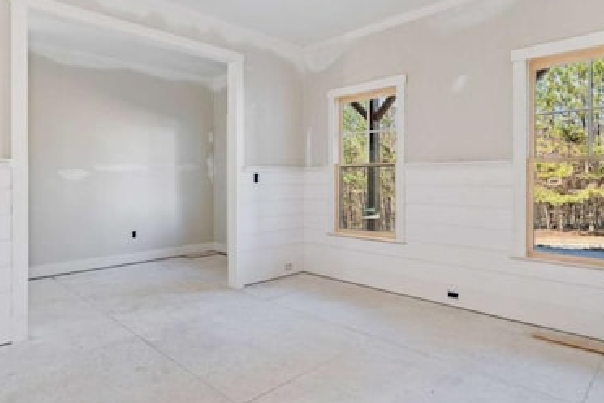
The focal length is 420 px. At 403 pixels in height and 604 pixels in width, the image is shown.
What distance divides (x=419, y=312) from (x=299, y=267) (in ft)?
6.04

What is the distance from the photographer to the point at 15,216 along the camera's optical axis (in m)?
3.02

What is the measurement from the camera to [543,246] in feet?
11.4

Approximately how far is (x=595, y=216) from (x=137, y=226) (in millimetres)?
5413

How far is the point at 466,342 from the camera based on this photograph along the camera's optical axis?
3.05m

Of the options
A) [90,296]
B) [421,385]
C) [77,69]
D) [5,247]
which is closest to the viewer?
[421,385]

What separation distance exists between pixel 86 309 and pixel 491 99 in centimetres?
400

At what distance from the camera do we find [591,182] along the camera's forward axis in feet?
10.9

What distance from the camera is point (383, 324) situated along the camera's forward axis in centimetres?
341

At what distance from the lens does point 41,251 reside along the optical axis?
5.17 m

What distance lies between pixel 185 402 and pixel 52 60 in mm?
4759

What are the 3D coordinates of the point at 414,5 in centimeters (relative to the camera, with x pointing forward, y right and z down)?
(385, 107, -186)

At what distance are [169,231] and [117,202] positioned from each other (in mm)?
901

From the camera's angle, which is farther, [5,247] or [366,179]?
[366,179]

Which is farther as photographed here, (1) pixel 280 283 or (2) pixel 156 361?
(1) pixel 280 283

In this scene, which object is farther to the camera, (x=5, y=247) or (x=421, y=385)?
(x=5, y=247)

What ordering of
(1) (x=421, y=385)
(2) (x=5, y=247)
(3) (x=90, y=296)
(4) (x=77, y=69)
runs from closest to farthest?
(1) (x=421, y=385) → (2) (x=5, y=247) → (3) (x=90, y=296) → (4) (x=77, y=69)

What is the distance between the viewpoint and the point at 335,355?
9.32 feet

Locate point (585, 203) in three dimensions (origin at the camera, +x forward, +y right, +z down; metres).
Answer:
(3.45, 2.33, 0.01)

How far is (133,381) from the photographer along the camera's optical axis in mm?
2508

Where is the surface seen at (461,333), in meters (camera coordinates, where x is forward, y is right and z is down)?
(3.20, 1.20, 0.98)

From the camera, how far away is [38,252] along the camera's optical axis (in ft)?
16.8

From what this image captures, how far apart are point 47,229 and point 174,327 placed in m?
2.92
